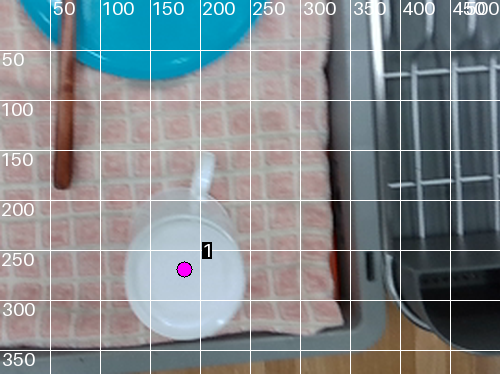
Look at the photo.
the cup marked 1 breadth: 6.2 cm
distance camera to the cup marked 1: 31.4 cm
